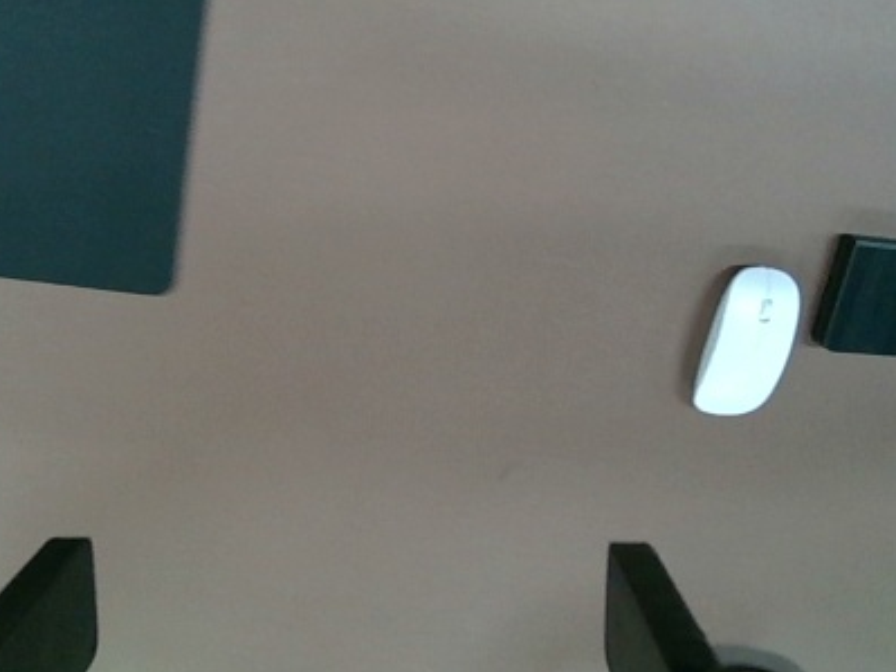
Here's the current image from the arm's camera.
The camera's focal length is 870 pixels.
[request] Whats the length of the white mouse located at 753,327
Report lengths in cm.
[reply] 11 centimeters
